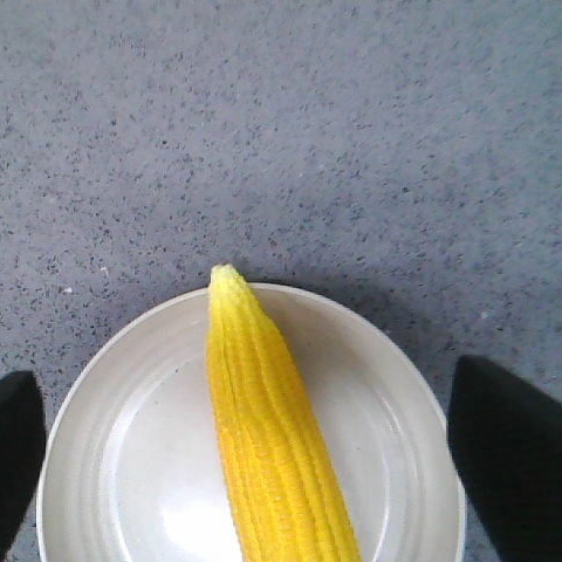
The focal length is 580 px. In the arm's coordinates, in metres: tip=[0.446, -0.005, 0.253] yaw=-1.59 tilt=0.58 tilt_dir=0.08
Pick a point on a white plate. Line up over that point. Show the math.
White plate: at (132, 491)
Where the gripper would land: (261, 388)
Gap right in the image ≈ -0.065 m
Gap up in the image ≈ -0.050 m
Image right, in the arm's axes = (cos(yaw), sin(yaw)) = (cos(-1.59), sin(-1.59)) = (-0.019, -1.000)
Image up, in the arm's axes = (-sin(yaw), cos(yaw)) = (1.000, -0.019)
Move = gap right * image right + gap up * image up = -0.065 * (-0.019, -1.000) + (-0.050) * (1.000, -0.019) = (-0.049, 0.066) m
New position = tip + move = (0.446, -0.005) + (-0.049, 0.066) = (0.397, 0.061) m
Length of the move = sqrt((-0.049)^2 + 0.066^2) = 0.082 m
Lined up to begin with (within 0.02 m)? 0.082 >= 0.02, so no
